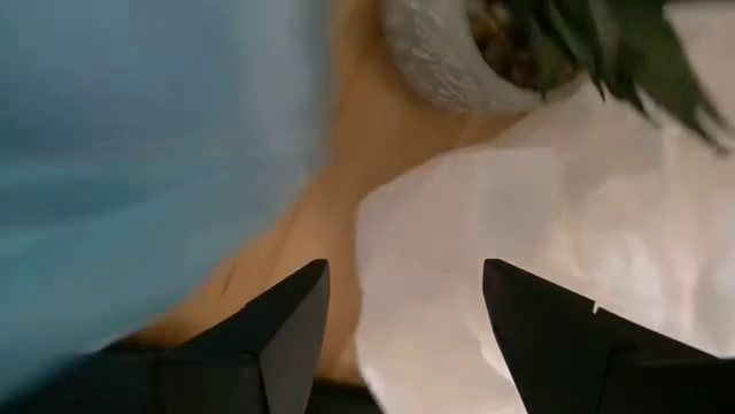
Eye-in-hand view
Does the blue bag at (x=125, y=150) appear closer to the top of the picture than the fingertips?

Yes

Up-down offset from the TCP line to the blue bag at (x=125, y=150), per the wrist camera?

Up 2.4 centimeters

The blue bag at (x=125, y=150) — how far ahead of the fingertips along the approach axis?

~6.7 centimeters

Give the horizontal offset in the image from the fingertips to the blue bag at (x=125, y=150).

Left 11.9 centimeters

